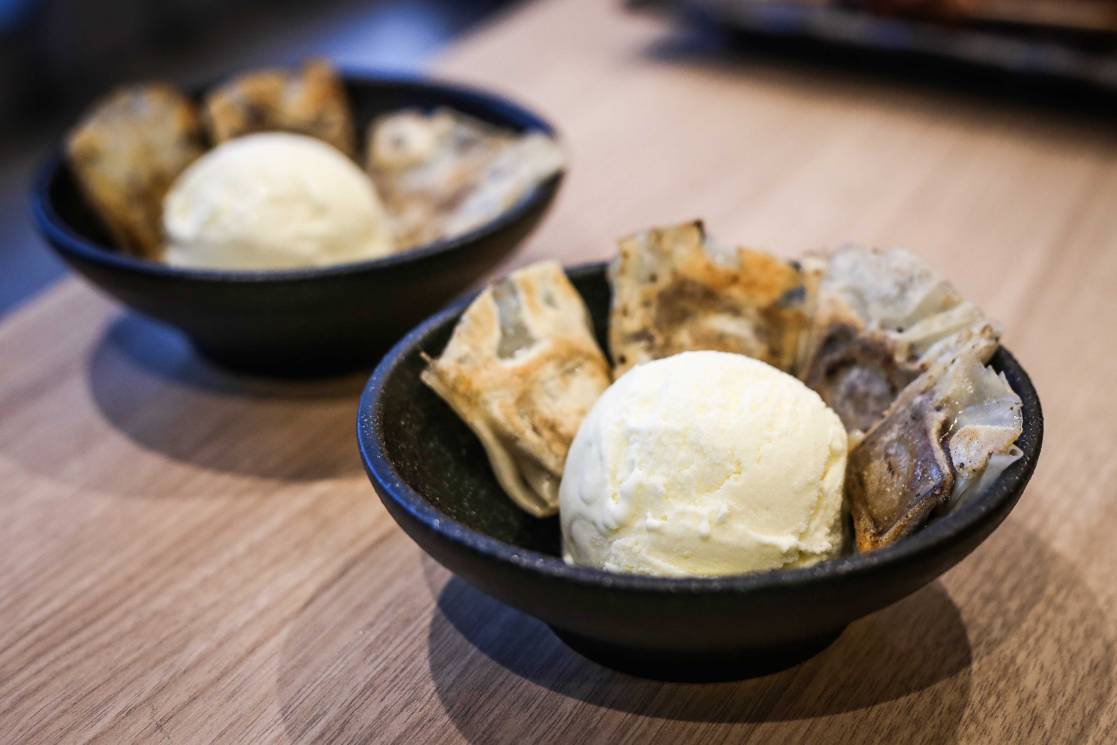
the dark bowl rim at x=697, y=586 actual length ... 12.2 cm
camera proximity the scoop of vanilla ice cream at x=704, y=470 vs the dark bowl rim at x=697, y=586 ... The dark bowl rim
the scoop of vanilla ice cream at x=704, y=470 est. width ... 6.1 cm
